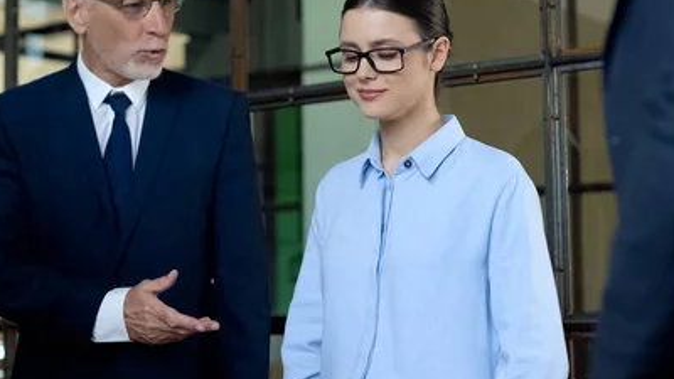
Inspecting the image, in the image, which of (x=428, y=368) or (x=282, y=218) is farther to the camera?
(x=282, y=218)

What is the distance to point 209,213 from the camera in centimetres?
240

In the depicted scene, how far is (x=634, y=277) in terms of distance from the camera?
1.13 meters

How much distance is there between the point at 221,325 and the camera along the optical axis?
93.8 inches

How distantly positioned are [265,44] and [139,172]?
4.40 feet

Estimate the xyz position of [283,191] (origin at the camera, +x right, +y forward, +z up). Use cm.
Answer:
(-19, 470, -1)

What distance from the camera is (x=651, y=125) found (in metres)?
1.12

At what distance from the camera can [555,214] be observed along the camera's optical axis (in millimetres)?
2744

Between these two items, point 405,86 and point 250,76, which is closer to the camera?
point 405,86

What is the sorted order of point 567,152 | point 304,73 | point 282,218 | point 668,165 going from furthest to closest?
point 282,218
point 304,73
point 567,152
point 668,165

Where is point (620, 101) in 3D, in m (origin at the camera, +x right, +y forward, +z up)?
(0.25, 1.17, 0.08)

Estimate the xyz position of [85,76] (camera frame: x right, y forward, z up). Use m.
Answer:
(-0.48, 2.44, 0.21)

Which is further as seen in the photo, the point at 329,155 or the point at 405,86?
the point at 329,155

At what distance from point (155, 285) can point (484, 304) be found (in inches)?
21.6

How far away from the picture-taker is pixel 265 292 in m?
2.39

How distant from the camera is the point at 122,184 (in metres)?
2.35

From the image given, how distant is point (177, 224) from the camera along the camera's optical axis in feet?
7.70

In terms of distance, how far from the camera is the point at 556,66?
2785 millimetres

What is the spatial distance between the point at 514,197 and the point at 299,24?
1849 mm

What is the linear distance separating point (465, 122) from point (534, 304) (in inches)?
39.1

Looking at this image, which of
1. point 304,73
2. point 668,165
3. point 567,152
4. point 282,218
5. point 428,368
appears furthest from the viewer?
point 282,218

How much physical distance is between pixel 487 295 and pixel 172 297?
0.59 metres

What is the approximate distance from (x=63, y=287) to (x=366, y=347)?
0.54m
